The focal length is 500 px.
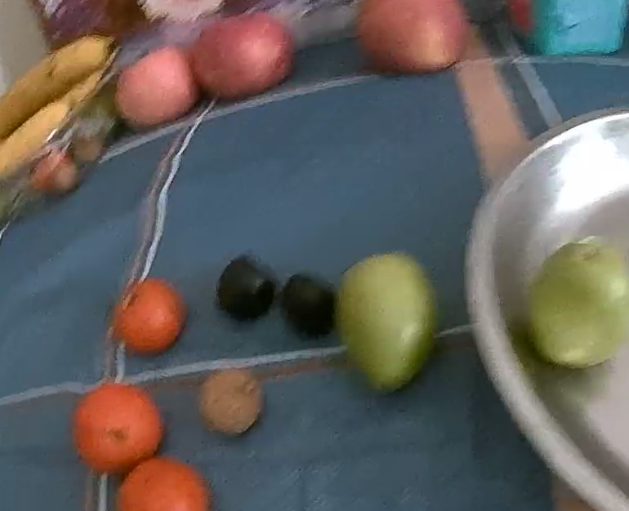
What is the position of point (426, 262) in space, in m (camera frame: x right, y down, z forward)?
(0.049, 0.003, 0.216)

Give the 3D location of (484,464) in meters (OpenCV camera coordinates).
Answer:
(0.057, 0.070, 0.152)

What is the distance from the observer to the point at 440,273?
0.210 meters

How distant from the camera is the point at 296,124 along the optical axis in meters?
0.323

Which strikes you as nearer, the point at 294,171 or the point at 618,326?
the point at 618,326

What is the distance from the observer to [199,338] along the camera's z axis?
0.754 ft

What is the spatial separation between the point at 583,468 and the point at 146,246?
257 mm

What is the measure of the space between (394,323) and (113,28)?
15.97 inches

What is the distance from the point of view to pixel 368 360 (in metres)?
0.170

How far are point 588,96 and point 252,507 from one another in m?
0.292

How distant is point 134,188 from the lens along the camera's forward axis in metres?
0.341

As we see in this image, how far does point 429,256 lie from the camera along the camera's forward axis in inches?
8.56

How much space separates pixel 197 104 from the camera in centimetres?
39.9

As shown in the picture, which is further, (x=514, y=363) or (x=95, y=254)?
(x=95, y=254)

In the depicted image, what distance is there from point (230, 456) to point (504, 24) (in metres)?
0.380

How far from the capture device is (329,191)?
0.266 m

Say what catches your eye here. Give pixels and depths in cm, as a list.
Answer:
- green fruit (581, 303): 14.0 cm
- green mango (387, 319): 17.0 cm

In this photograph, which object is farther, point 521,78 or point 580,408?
point 521,78
